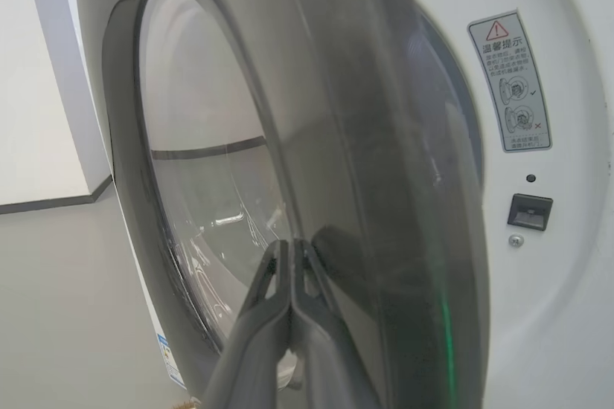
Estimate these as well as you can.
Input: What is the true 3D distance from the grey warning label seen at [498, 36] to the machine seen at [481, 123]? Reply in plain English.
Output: Measured in 3D, the distance from the grey warning label seen at [498, 36] to the machine seen at [481, 123] is 4.8 centimeters.
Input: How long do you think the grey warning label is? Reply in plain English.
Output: The estimate for the length of the grey warning label is 7.6 centimeters.
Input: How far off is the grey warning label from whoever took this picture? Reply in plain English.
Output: Relative to the camera, the grey warning label sits at a depth of 19.4 centimeters.
